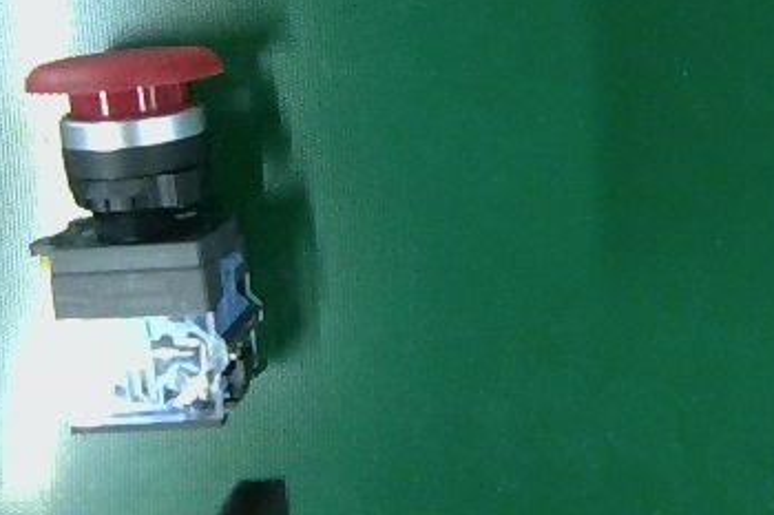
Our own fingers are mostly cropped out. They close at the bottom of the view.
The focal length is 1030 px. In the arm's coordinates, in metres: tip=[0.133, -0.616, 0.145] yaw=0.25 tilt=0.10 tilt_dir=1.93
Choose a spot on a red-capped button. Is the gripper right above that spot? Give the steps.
Red-capped button: at (133, 82)
Spot straight below the gripper: (575, 370)
Gap right in the picture ≈ -0.093 m
Gap up in the picture ≈ 0.069 m
Picture right, in the arm's axes = (cos(yaw), sin(yaw)) = (cos(0.25), sin(0.25)) = (0.969, 0.247)
Picture up, in the arm's axes = (-sin(yaw), cos(yaw)) = (-0.247, 0.969)
Move = gap right · picture right + gap up · picture up = -0.093 · (0.969, 0.247) + 0.069 · (-0.247, 0.969) = (-0.107, 0.044) m
Target = tip + move = (0.133, -0.616) + (-0.107, 0.044) = (0.026, -0.572) m
Distance to move = √((-0.107)² + 0.044²) = 0.116 m
Lined up (within 0.02 m)? 0.116 ≥ 0.02, so no
